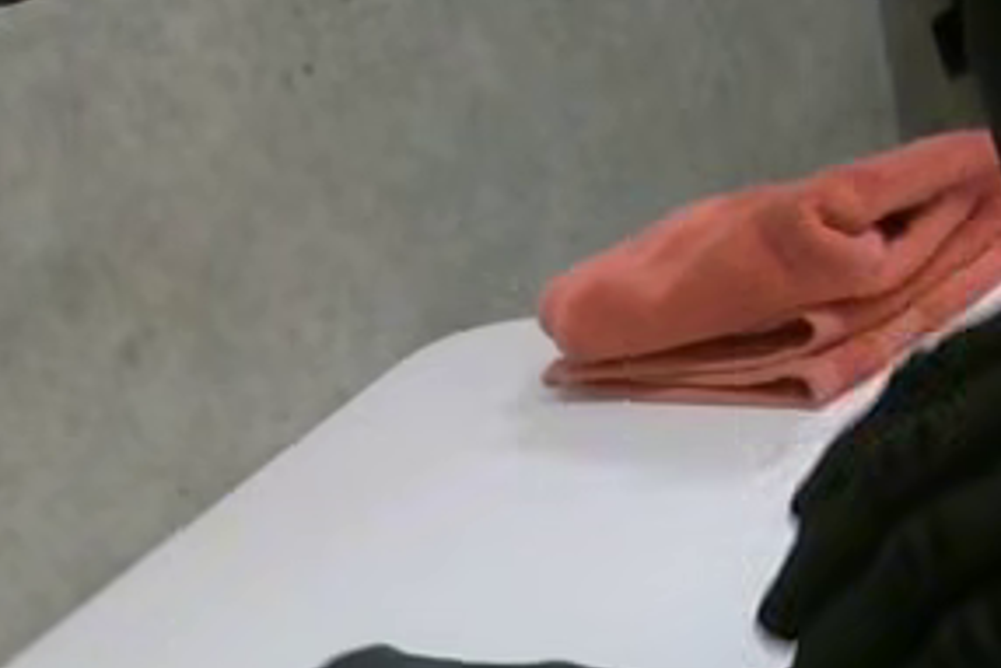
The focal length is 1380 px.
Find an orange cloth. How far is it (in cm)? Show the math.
Pixel: (789, 285)
Edge pixels: (750, 185), (811, 404)
Size in pixels = √((811 − 750)² + (404 − 185)²) = 227 px
True size ≈ 10.3 cm
Distance = focal length × true size / size in pixels = 1380 × 10.3 / 227 = 62.6 cm
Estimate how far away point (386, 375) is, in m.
0.946
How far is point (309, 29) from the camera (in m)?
0.943
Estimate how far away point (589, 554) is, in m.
0.552
